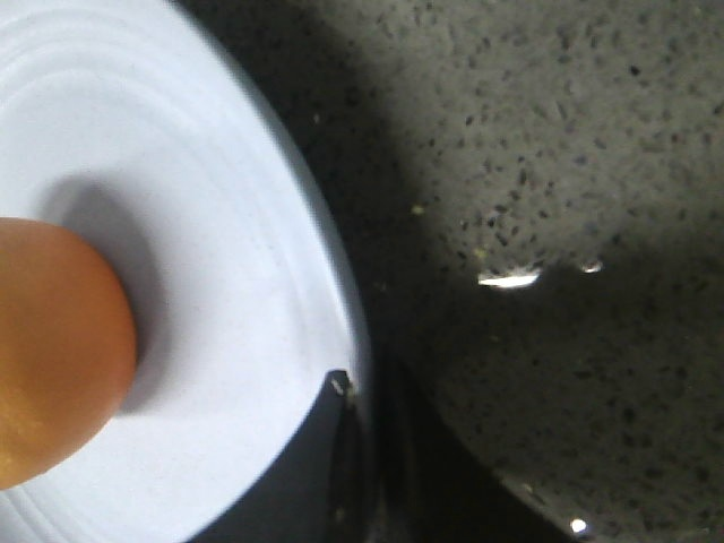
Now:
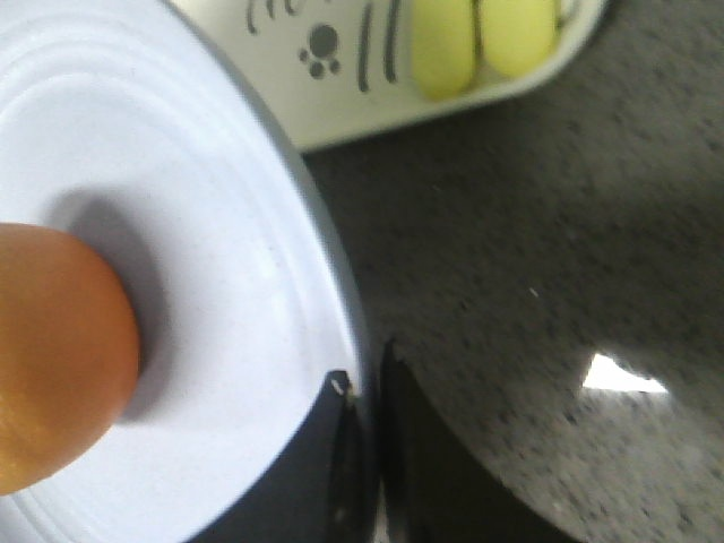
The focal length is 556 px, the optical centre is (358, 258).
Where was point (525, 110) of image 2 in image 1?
out of view
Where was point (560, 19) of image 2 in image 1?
out of view
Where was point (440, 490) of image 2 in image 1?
on the gripper
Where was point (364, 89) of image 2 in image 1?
out of view
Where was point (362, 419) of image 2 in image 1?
on the gripper
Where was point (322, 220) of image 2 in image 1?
moved
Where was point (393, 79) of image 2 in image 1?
out of view
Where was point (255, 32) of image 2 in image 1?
out of view
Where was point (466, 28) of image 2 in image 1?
out of view
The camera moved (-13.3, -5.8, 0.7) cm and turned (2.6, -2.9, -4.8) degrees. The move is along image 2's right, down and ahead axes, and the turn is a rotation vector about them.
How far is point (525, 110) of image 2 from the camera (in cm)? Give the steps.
In image 1: out of view, so can't triangulate
Depth by eye: about 17.6 cm
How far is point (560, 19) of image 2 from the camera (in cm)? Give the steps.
In image 1: out of view, so can't triangulate
Depth by eye: about 16.1 cm
